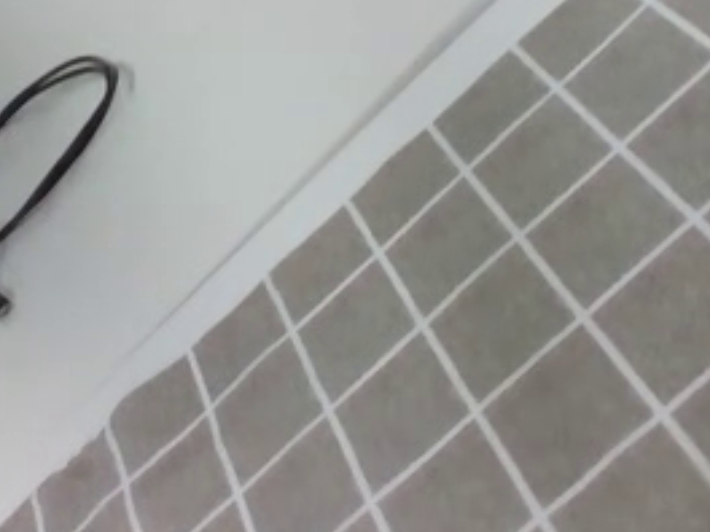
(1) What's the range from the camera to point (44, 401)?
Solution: roughly 0.646 m
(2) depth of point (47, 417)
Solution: roughly 0.634 m
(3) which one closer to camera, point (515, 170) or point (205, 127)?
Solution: point (515, 170)
